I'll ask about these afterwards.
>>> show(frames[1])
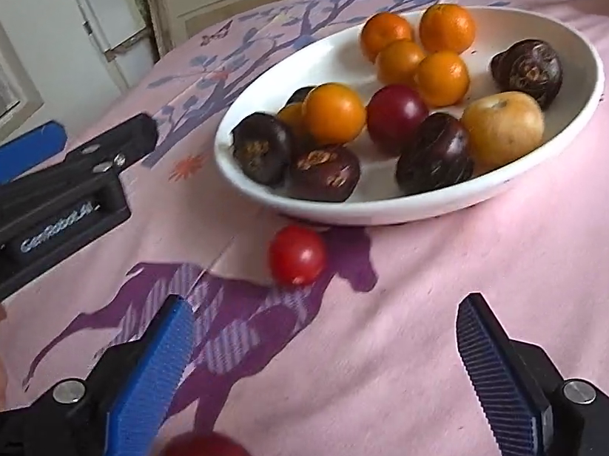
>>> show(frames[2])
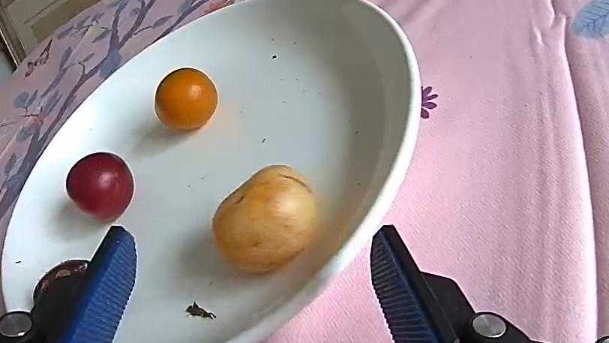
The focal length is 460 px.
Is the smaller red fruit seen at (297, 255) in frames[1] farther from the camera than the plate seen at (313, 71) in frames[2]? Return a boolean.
false
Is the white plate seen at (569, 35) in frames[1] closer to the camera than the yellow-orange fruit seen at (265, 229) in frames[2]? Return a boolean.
false
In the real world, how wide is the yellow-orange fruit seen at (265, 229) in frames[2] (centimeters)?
4.1
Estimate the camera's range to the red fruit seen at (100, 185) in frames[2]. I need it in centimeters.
23.9
